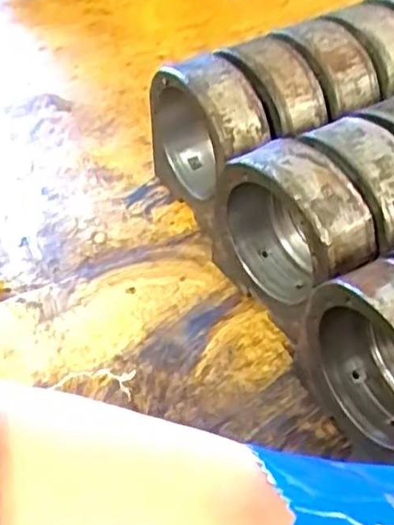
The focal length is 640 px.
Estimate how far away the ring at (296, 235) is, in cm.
85.5
